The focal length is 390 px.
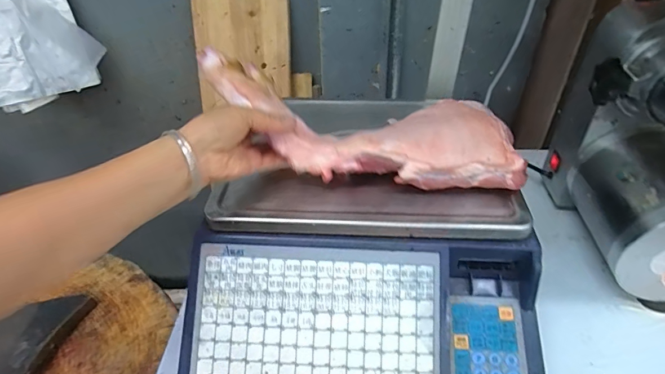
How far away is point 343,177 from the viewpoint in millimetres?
475

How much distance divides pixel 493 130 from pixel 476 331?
21.8 centimetres

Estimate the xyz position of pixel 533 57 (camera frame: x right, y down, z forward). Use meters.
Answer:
(0.441, -0.285, 0.865)

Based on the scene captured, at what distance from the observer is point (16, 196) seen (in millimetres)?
315

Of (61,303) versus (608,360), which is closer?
(608,360)

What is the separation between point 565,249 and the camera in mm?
624

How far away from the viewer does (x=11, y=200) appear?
31.0 cm

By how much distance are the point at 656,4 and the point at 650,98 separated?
0.123m

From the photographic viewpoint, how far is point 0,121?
4.304 feet

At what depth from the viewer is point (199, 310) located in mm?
423

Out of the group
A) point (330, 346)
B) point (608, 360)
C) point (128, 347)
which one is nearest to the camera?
point (330, 346)

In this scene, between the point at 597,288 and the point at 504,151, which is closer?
the point at 504,151

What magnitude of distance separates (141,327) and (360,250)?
18.03 inches

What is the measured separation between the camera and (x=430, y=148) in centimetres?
41.9

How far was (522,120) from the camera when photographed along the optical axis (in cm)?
91.9

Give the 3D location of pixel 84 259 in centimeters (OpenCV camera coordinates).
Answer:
(-20.8, 6.1, 33.1)

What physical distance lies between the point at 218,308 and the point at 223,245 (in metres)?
0.066

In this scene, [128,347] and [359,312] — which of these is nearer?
[359,312]

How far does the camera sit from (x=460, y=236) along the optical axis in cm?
40.9

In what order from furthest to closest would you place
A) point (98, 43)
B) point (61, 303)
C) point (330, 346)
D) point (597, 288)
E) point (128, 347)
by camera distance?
point (98, 43) → point (61, 303) → point (128, 347) → point (597, 288) → point (330, 346)

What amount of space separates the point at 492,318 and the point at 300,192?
0.251 metres

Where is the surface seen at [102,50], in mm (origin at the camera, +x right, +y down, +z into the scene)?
(-559, -332, 957)
